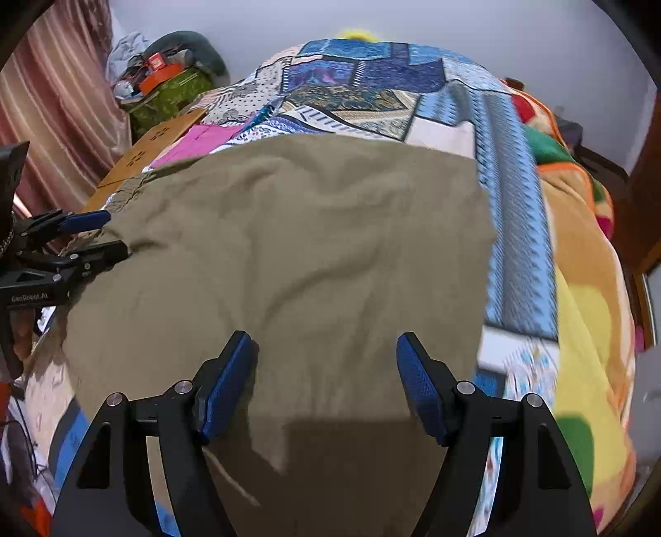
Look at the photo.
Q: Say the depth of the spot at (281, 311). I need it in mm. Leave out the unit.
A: 133
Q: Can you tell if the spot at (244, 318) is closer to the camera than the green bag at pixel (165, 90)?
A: yes
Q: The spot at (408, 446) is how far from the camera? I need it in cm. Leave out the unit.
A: 9.7
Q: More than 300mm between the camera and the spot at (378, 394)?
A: no
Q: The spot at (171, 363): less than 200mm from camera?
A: yes
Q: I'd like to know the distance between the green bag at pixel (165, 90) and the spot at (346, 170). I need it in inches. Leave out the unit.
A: 60.2
